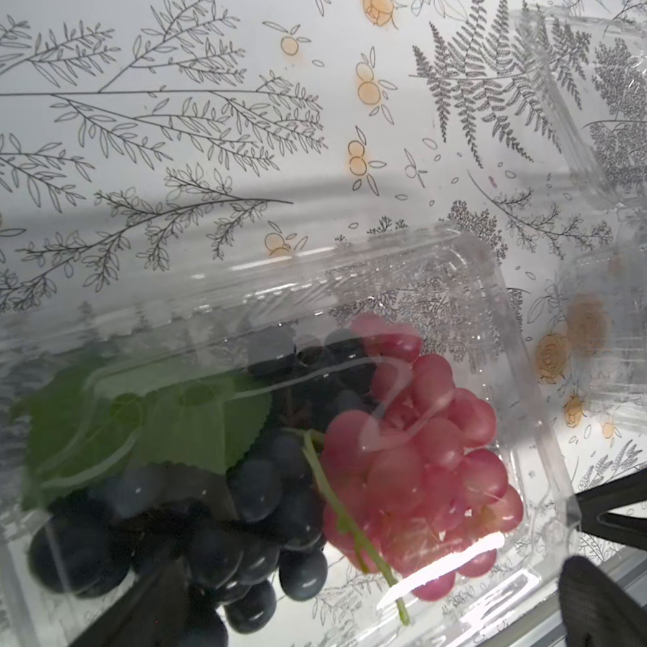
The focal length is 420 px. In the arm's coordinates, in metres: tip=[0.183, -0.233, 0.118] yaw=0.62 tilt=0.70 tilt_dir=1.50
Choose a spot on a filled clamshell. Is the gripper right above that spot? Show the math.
Filled clamshell: pixel (532, 420)
Going straight down, the gripper lands at: (256, 470)
Offset right in the picture ~ 0.171 m
Offset up in the picture ~ 0.011 m
Picture right, in the arm's axes = (cos(yaw), sin(yaw)) = (cos(0.62), sin(0.62)) = (0.814, 0.581)
Picture up, in the arm's axes = (-sin(yaw), cos(yaw)) = (-0.581, 0.814)
Move = offset right * picture right + offset up * picture up = 0.171 * (0.814, 0.581) + 0.011 * (-0.581, 0.814) = (0.133, 0.108) m
Goal = tip + move = (0.183, -0.233) + (0.133, 0.108) = (0.316, -0.125) m
Length of the move = sqrt(0.133**2 + 0.108**2) = 0.171 m
Lined up (within 0.02 m)? 0.171 >= 0.02, so no
